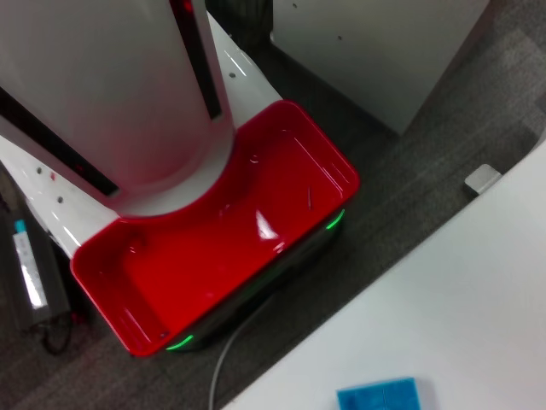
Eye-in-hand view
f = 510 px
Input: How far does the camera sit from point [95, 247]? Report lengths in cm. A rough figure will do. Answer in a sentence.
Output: I'd say 64 centimeters.
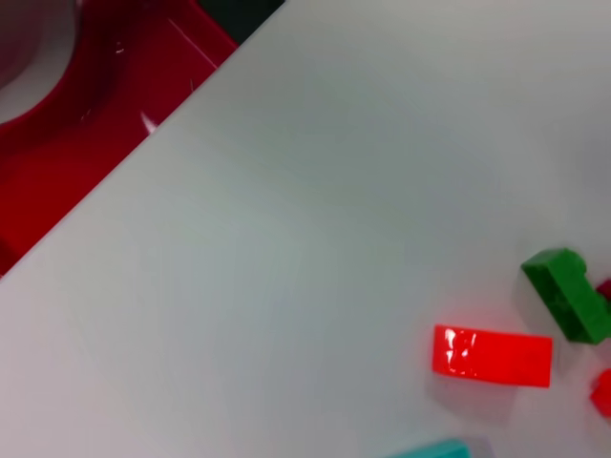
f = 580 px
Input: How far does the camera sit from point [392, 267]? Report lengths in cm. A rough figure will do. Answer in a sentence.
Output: I'd say 19 centimeters.
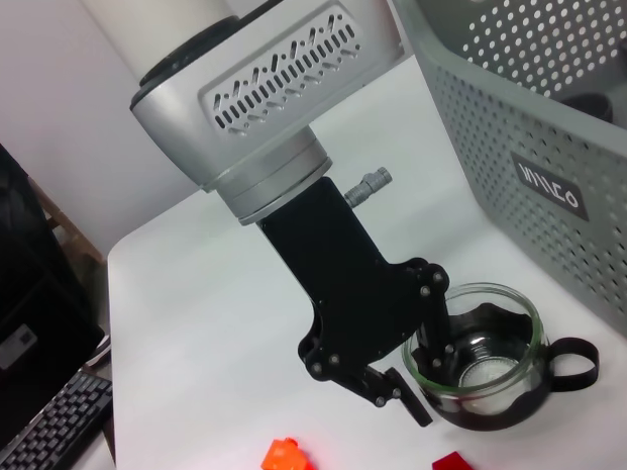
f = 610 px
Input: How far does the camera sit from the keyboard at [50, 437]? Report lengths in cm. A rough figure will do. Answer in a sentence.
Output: I'd say 80 centimeters.
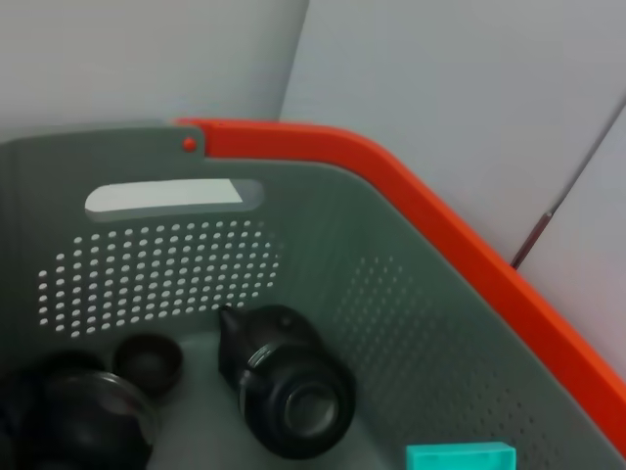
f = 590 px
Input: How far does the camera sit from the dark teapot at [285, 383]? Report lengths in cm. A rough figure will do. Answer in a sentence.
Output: I'd say 38 centimeters.
